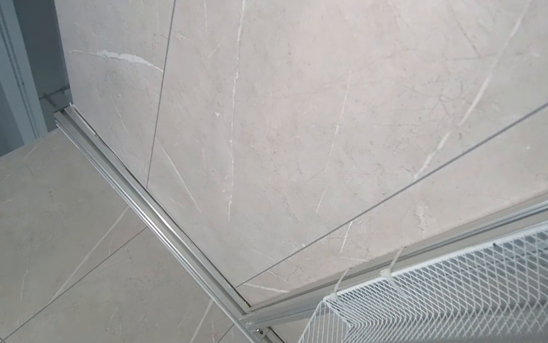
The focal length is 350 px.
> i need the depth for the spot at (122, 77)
~504 mm.
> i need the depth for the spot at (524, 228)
~190 mm.
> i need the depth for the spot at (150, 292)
~667 mm.
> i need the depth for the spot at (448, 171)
~234 mm.
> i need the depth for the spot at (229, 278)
~677 mm.
